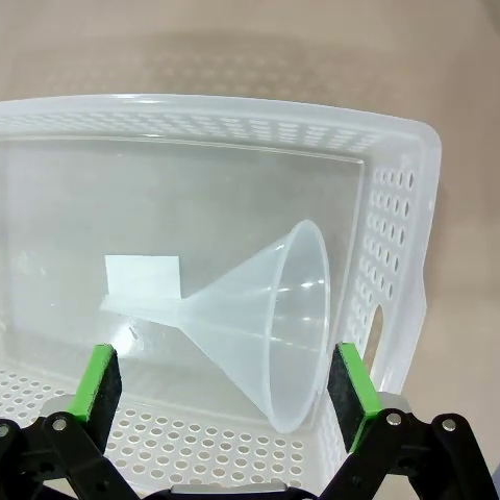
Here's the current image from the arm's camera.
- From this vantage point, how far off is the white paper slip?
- 9.5 inches
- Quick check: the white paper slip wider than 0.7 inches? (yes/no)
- yes
